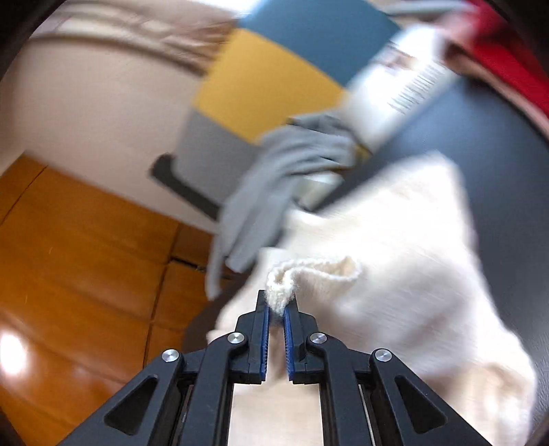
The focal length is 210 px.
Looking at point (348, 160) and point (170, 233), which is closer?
point (348, 160)

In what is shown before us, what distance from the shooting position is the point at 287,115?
637mm

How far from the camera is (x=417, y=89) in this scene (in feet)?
0.886

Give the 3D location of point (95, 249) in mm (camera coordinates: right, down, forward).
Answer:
(-1100, 65, 947)

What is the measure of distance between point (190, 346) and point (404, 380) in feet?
2.550

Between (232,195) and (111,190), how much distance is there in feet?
3.601

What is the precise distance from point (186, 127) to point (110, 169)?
0.815 metres

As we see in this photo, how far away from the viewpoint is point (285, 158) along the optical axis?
0.568 metres

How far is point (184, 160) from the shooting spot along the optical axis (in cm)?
87.7

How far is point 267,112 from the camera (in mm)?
639

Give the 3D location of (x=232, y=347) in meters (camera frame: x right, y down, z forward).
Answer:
(-0.016, 0.041, 0.071)

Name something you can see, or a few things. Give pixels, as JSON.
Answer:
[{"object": "sweater", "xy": [395, 274]}, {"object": "table", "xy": [498, 172]}]

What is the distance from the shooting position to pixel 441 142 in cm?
13.8

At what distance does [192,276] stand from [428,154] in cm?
133.4

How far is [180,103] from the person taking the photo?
821mm

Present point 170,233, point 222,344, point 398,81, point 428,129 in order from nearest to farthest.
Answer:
point 222,344 → point 428,129 → point 398,81 → point 170,233

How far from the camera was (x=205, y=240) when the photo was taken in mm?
1484

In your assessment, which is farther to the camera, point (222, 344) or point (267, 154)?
point (267, 154)
